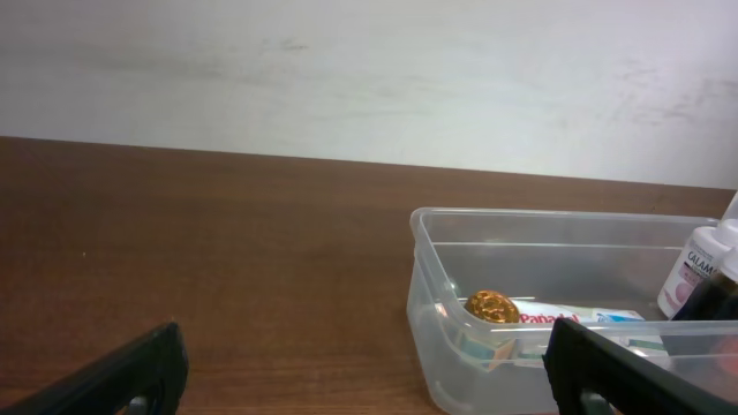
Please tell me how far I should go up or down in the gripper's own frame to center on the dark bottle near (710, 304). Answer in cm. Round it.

It's 13 centimeters down.

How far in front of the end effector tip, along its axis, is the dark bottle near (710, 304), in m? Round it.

0.16 meters in the pointing direction.

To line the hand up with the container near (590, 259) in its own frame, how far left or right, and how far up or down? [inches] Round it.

You'd move 9 inches to the right and 5 inches down.

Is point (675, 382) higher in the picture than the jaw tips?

No.

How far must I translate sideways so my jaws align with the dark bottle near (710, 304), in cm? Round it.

Maybe 28 centimeters to the right.

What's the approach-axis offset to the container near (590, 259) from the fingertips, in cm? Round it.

That'd be 24 centimeters.

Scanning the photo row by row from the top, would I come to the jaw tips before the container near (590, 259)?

No.

